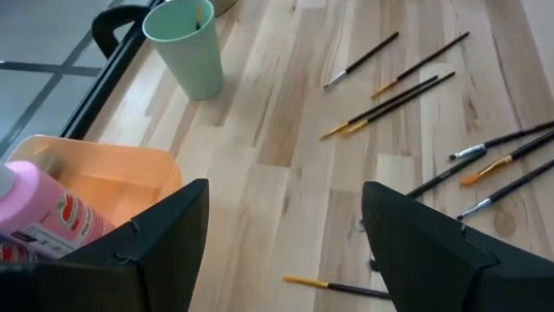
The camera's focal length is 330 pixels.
Which way, rightward or leftward in the camera's view, must the thin dark paintbrush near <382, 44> be slid to knock into the tall pink bottle near <23, 206>?
(a) rightward
(b) leftward
b
If a gradient fades the image to black at its bottom edge, which of the thin dark paintbrush or the tall pink bottle near <23, 206> would be dimmed more?
(a) the thin dark paintbrush
(b) the tall pink bottle
b
Seen from the camera, does reaching the tall pink bottle near <23, 206> from its right put the hand between the thin dark paintbrush and the tall pink bottle near <23, 206>?
(a) no
(b) yes
b
